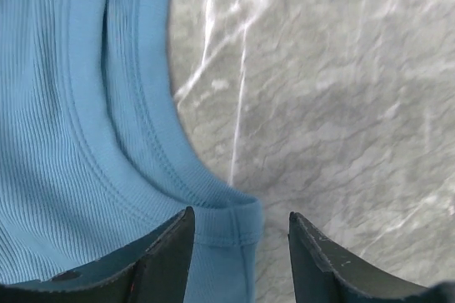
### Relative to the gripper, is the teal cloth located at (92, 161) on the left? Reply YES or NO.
YES

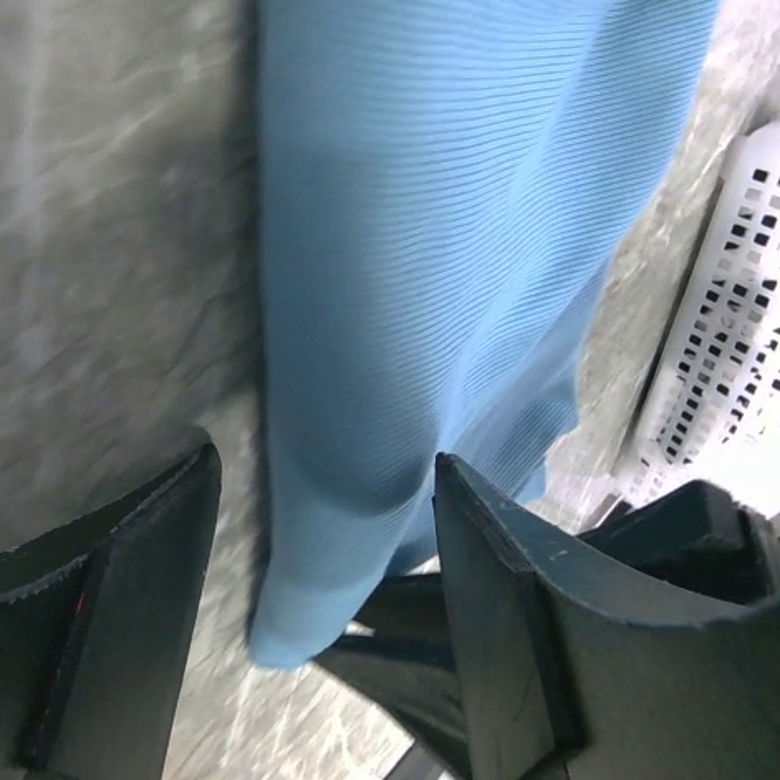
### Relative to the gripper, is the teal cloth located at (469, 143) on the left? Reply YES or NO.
NO

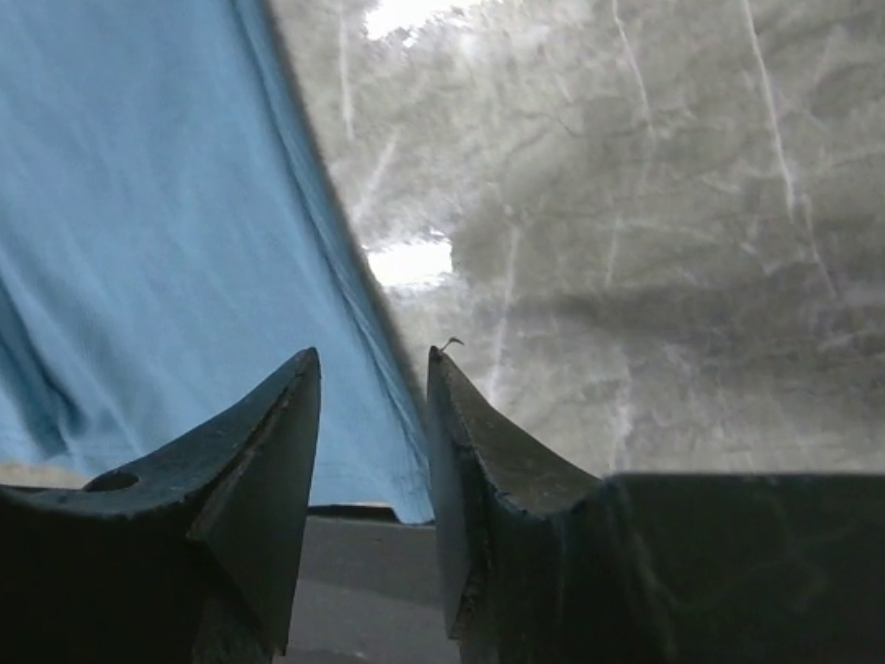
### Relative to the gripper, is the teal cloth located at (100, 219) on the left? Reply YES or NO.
YES

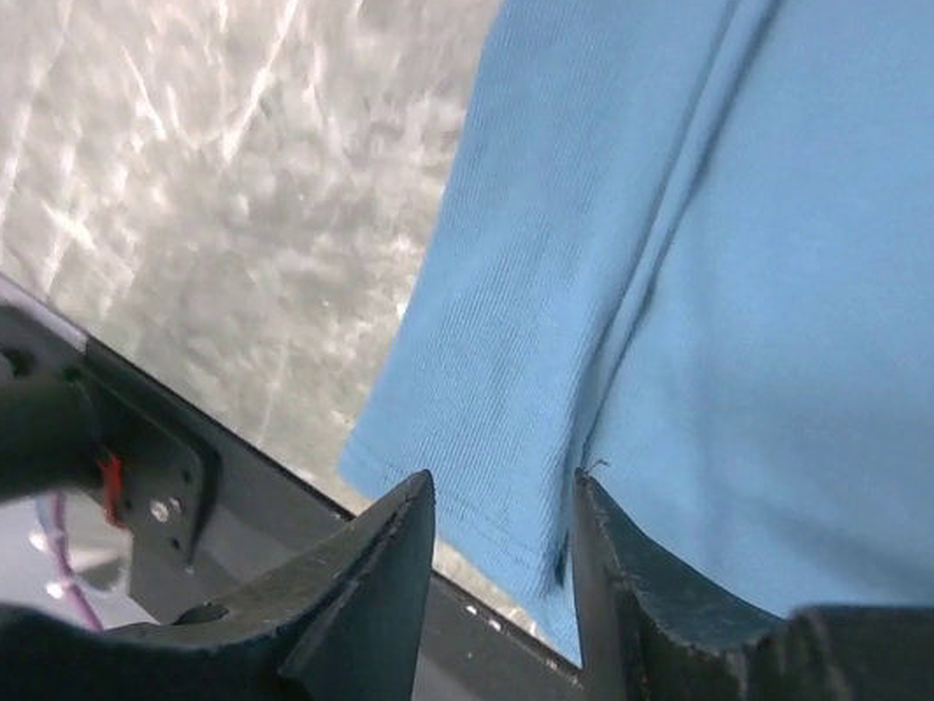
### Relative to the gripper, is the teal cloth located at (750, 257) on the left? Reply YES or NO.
NO

